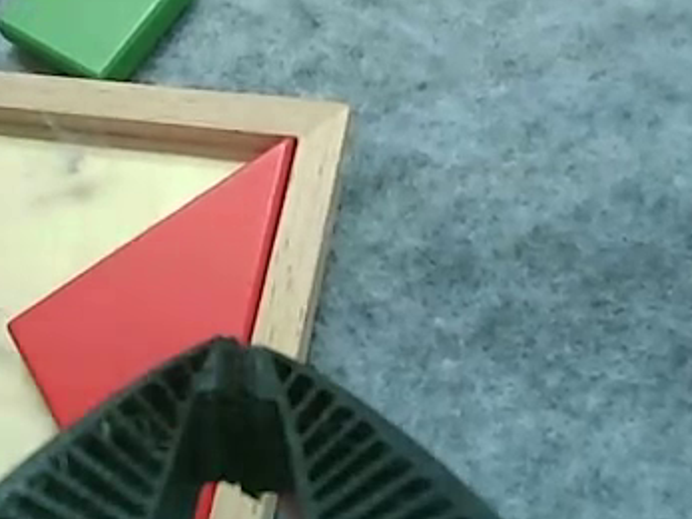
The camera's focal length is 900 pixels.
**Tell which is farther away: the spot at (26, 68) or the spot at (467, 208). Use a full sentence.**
As for the spot at (26, 68) and the spot at (467, 208), the farther away is the spot at (26, 68).

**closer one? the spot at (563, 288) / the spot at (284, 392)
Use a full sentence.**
Of the spot at (563, 288) and the spot at (284, 392), the camera is closer to the spot at (284, 392).

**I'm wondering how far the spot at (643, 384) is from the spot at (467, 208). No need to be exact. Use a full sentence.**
Going straight from the spot at (467, 208) to the spot at (643, 384) covers 2 inches.

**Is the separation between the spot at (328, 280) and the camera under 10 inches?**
Yep

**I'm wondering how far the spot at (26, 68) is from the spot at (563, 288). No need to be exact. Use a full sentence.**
distance from the spot at (563, 288) to the spot at (26, 68) is roughly 5 inches

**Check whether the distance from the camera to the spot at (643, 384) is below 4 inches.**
Nope

